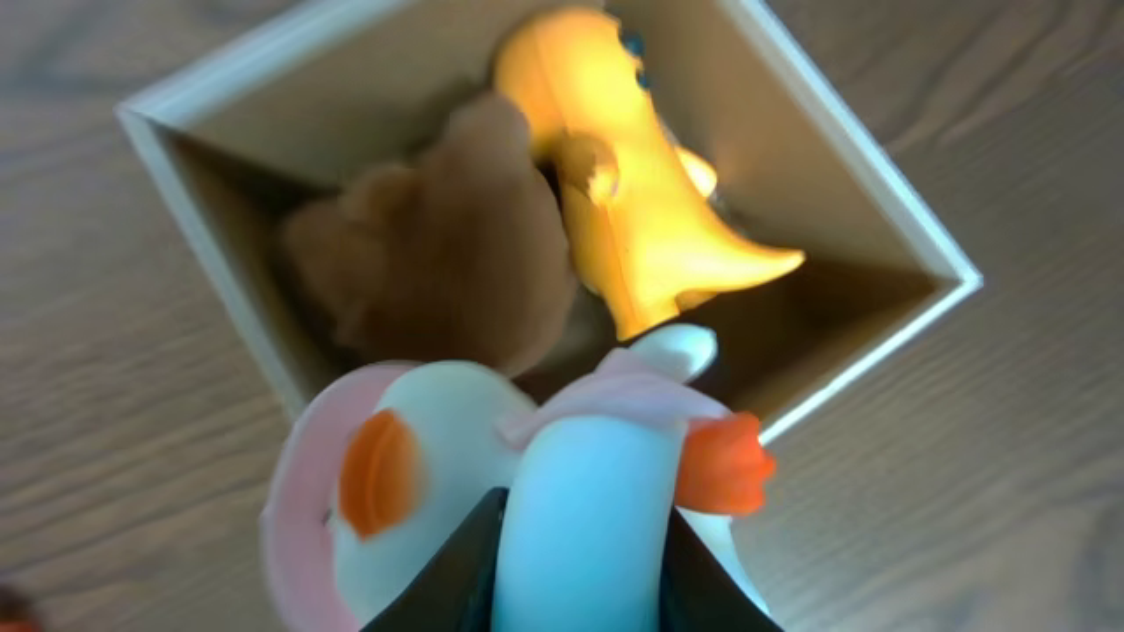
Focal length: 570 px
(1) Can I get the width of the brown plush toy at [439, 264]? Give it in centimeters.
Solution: Approximately 8.5 centimeters.
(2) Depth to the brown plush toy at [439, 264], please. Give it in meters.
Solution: Approximately 0.189 meters.
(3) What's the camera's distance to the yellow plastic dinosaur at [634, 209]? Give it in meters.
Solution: Approximately 0.207 meters.
